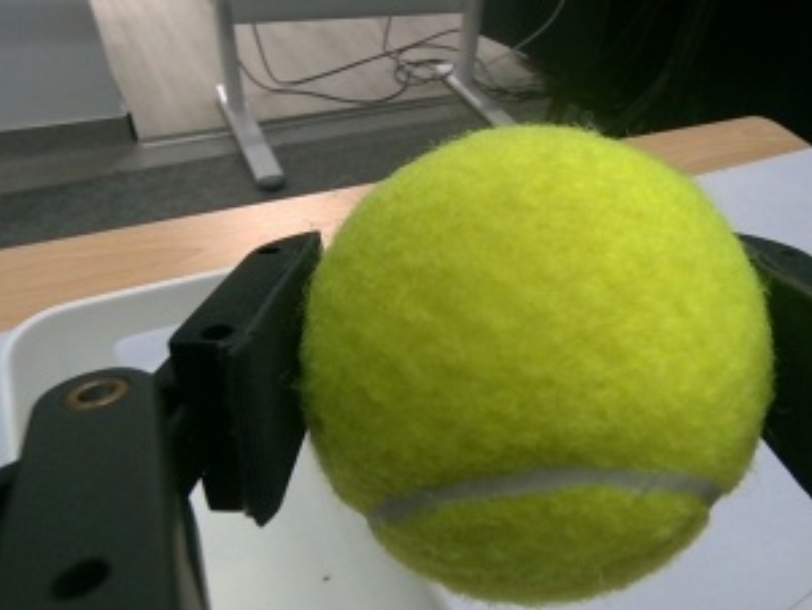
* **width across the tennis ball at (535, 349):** 53mm
